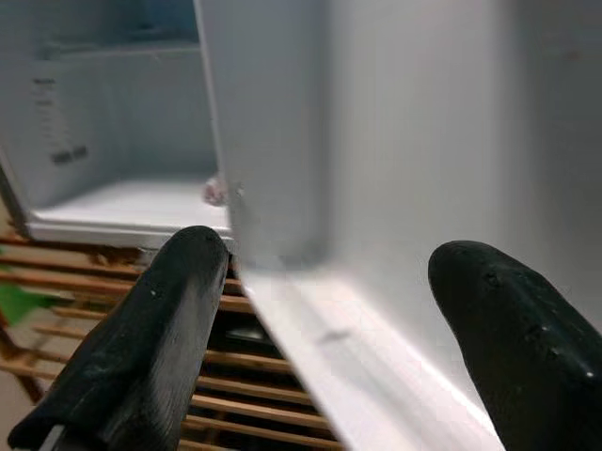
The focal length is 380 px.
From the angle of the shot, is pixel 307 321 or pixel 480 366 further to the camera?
pixel 307 321

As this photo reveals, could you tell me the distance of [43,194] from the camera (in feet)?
1.632

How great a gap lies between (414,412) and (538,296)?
12.3cm

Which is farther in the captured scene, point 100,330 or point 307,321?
point 307,321

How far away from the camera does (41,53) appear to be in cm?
47.9

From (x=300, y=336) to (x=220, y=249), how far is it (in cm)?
13.6

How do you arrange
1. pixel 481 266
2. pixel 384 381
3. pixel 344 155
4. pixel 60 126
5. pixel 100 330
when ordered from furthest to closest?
pixel 60 126 > pixel 344 155 > pixel 384 381 > pixel 481 266 > pixel 100 330

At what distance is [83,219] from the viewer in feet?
1.545

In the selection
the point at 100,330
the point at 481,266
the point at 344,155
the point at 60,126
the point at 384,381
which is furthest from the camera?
the point at 60,126

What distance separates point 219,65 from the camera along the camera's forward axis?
22.8 cm

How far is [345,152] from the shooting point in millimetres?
238

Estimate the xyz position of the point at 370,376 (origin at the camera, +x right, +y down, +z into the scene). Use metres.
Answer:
(0.035, 0.078, 0.188)

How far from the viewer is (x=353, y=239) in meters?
0.254

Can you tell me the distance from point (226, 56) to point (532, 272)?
0.208 m

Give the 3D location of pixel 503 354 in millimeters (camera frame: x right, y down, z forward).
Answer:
(38, 25, 71)

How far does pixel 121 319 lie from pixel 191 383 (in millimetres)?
24

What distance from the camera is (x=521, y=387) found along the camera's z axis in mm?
67

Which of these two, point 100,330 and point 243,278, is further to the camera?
point 243,278

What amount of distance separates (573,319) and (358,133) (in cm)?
17.3

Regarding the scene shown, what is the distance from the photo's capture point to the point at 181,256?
7.9cm

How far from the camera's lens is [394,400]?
17.4 cm

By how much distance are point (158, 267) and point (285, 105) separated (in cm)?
18.7

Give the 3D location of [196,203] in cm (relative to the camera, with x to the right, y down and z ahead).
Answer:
(-13.6, -2.2, 49.4)
